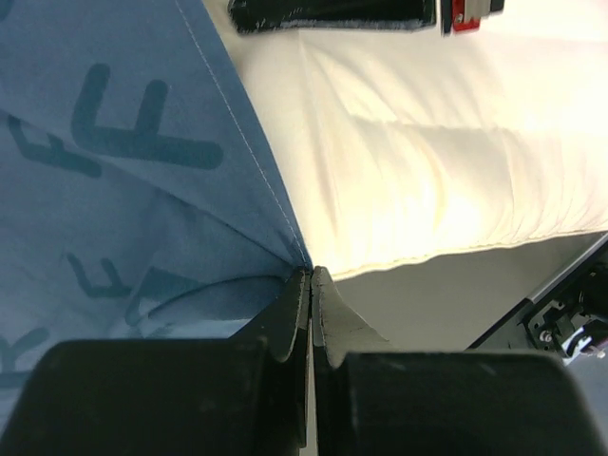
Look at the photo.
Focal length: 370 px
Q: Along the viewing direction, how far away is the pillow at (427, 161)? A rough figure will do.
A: About 209 mm
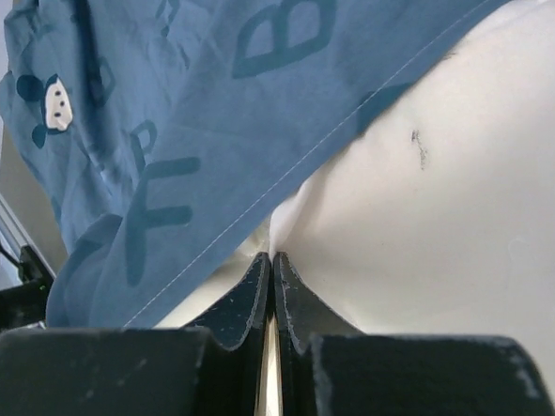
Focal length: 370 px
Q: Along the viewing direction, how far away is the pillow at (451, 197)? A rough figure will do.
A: About 174 mm
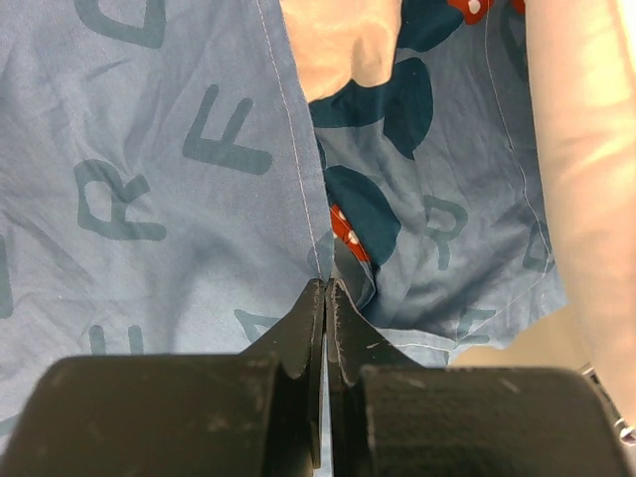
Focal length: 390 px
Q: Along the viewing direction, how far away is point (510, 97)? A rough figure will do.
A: About 279 mm
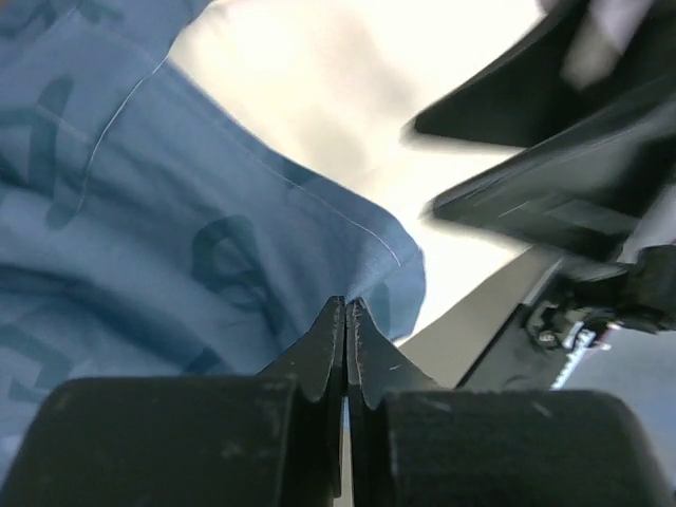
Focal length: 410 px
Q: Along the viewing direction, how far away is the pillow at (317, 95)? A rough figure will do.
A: About 289 mm
